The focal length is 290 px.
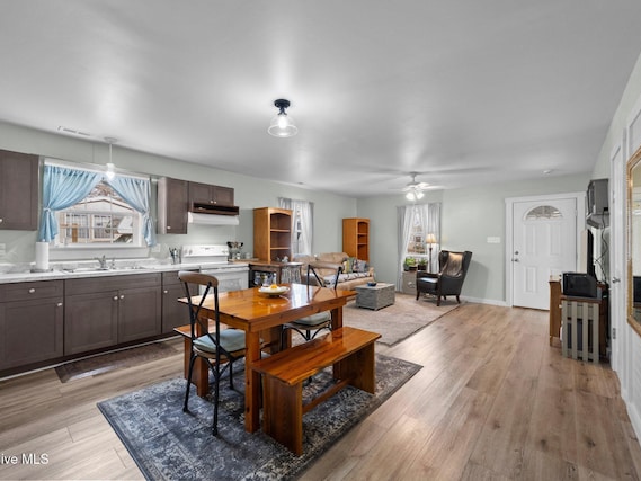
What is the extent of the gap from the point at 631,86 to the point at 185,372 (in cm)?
426

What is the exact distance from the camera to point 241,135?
11.0 ft

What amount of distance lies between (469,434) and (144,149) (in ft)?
14.9

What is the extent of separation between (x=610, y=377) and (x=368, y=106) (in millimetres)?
3434

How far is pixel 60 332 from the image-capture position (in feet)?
9.45

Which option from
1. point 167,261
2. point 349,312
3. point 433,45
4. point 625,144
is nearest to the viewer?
point 433,45

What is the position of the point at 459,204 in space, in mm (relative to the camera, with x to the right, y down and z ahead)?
(3061, -799, 6726)

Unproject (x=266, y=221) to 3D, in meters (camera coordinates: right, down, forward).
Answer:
(-1.00, -0.35, 5.32)

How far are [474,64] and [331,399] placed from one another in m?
2.70

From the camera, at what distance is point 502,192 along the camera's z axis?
243 inches

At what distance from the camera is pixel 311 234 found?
7.06m

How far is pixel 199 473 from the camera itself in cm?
161

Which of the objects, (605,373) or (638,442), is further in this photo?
(605,373)

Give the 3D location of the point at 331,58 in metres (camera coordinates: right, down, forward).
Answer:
(0.07, -1.20, 1.95)

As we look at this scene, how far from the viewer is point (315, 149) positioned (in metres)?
3.89

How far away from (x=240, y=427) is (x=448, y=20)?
9.31ft

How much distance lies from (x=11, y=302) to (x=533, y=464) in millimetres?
4263

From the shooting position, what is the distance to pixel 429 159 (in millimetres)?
4375

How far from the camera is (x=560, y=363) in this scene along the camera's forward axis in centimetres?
328

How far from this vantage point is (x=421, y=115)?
288 cm

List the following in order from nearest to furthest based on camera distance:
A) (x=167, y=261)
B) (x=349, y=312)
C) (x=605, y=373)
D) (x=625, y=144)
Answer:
(x=625, y=144), (x=605, y=373), (x=167, y=261), (x=349, y=312)

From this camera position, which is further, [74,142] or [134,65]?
[74,142]

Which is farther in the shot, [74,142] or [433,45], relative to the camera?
[74,142]
